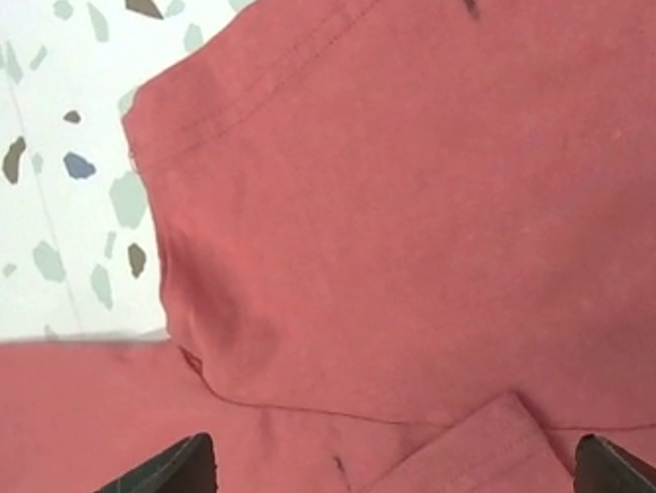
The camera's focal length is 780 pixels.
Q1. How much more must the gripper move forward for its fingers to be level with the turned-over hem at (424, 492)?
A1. 4.9 centimetres

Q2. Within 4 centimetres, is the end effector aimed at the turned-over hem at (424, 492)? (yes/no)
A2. No

